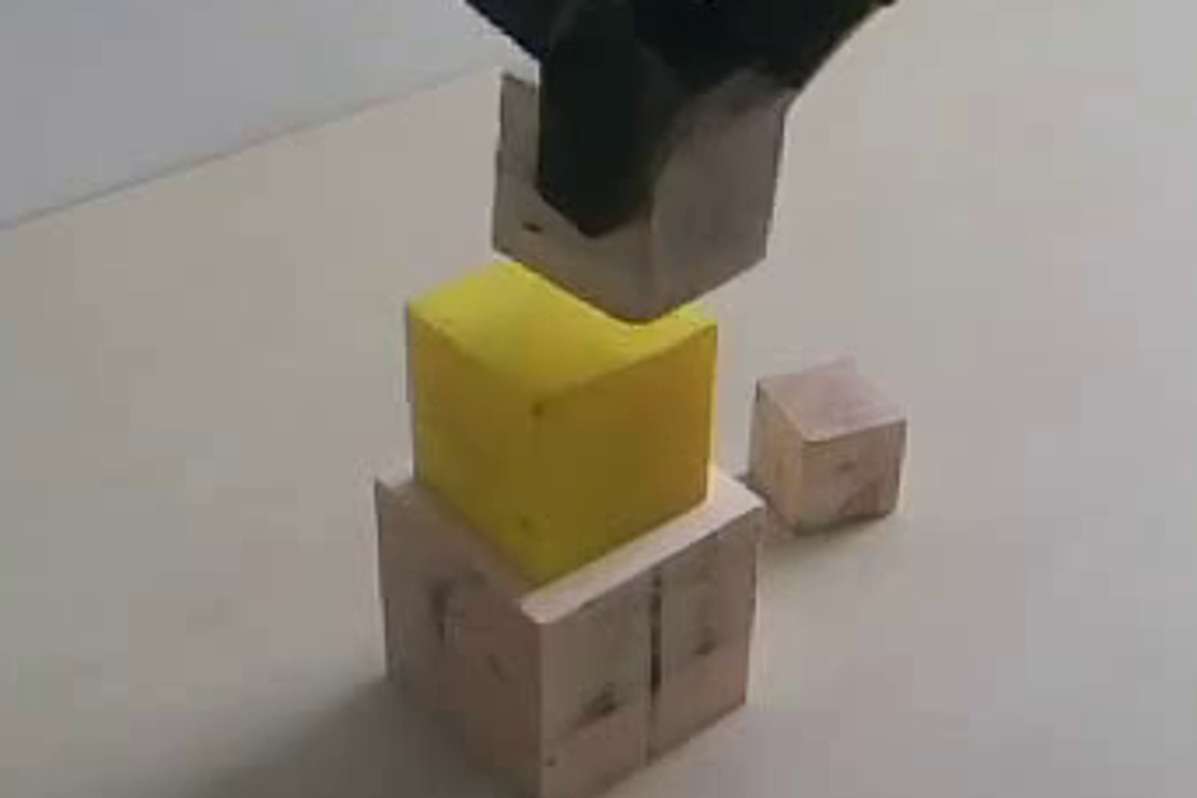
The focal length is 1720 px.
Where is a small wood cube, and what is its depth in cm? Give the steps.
Position in the image: (824, 432)
Edges: (827, 365), (827, 526)
Size in the image = 526 - 365 = 161 px
True size ≈ 5.5 cm
Depth = focal length × true size / size in the image = 1720 × 5.5 / 161 = 58.8 cm
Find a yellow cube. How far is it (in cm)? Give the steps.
Position in the image: (565, 414)
Edges: (414, 421), (712, 421)
Size in the image = 712 - 414 = 298 px
True size ≈ 8.0 cm
Depth = focal length × true size / size in the image = 1720 × 8.0 / 298 = 46.2 cm
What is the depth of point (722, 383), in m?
0.66
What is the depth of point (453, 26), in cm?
86.1
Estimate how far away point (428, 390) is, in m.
0.46
